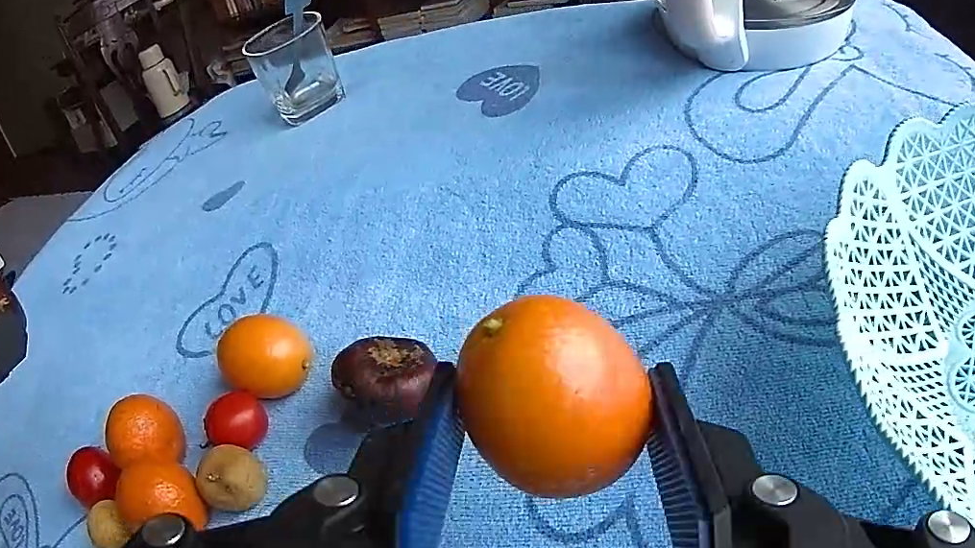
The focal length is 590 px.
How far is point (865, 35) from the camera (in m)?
0.388
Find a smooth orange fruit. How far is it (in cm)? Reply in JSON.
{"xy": [553, 393], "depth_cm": 9.9}
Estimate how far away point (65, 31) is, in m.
1.541
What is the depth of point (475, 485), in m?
0.192
